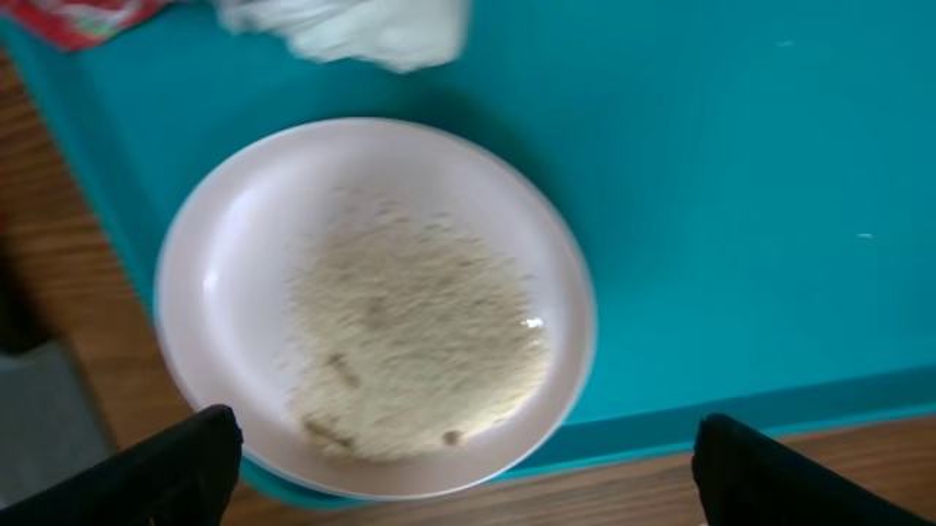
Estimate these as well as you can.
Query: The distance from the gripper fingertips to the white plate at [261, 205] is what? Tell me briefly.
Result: My estimate: 13.8cm.
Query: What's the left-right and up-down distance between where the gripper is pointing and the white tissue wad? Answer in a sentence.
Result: It needs 2.1cm left and 7.2cm up.
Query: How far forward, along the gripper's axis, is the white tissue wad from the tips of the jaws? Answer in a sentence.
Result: It's 9.5cm.
